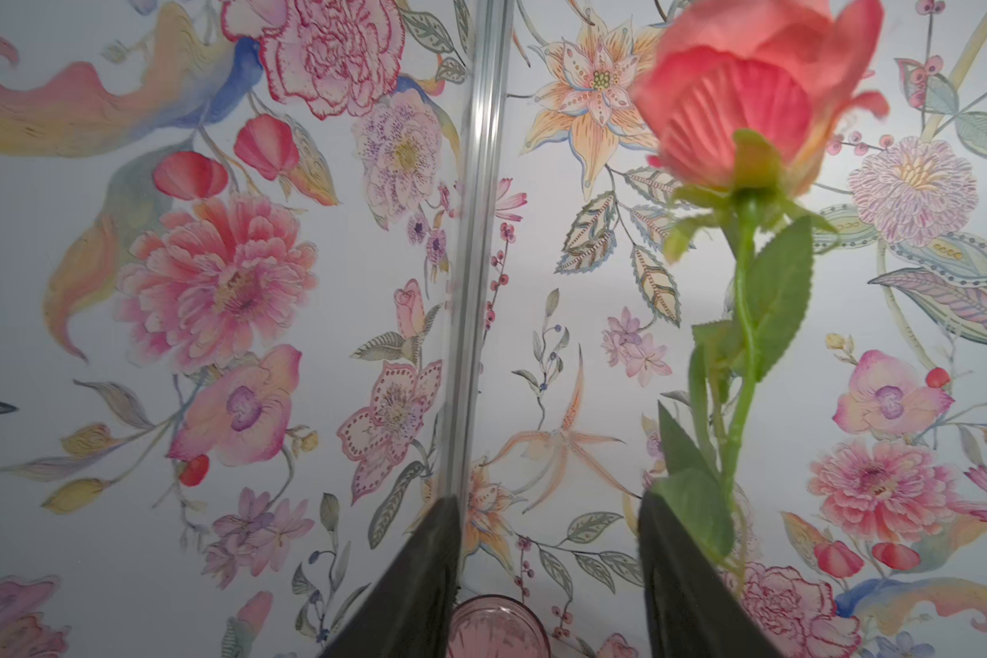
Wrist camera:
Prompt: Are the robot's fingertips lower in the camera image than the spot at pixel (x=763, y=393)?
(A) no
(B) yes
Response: B

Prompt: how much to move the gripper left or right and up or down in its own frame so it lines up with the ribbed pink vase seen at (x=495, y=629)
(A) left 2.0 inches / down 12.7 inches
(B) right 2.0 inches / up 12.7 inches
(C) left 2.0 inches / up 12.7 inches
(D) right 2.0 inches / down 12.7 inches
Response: A

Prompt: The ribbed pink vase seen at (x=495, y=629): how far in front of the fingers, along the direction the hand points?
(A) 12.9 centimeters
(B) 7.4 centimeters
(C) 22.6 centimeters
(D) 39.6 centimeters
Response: A

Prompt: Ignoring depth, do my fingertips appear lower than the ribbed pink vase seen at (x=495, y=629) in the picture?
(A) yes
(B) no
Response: B

